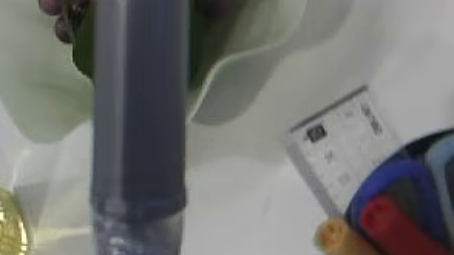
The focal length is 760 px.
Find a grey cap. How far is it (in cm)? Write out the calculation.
Pixel: (144, 10)
Edges: (94, 95), (185, 97)
Size in the image = sqrt((185 - 94)^2 + (97 - 95)^2) = 91 px
Physical size: about 1.2 cm
Distance from the camera = focal length * physical size / size in the image = 760 * 1.2 / 91 = 10.0 cm
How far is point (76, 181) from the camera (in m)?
0.435
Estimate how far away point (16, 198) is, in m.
0.450
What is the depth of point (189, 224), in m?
0.390
